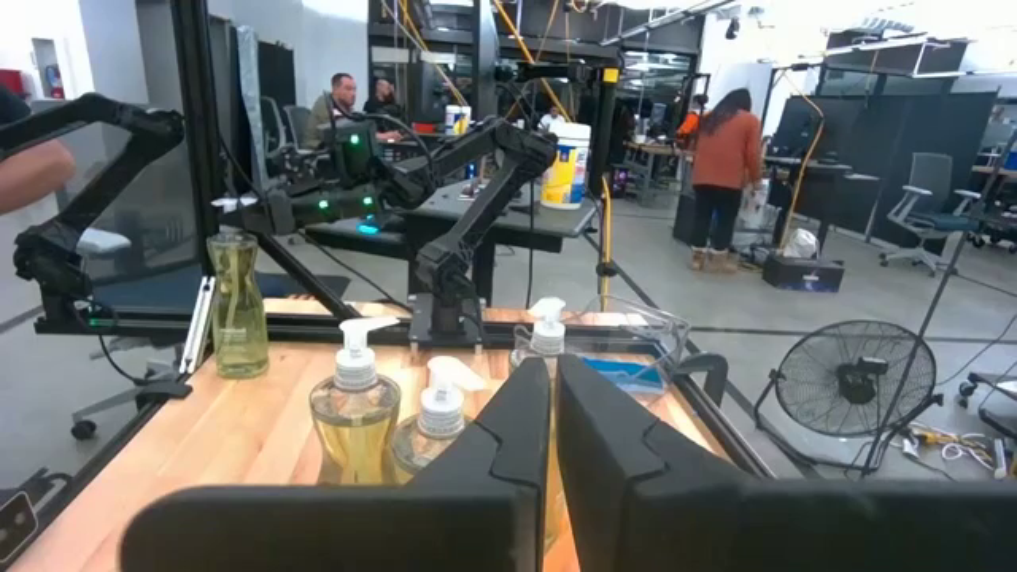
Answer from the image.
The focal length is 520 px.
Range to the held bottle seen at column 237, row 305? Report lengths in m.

The held bottle seen at column 237, row 305 has a depth from the camera of 0.708 m.

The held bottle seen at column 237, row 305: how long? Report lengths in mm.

Tip to tip, the held bottle seen at column 237, row 305 measures about 212 mm.

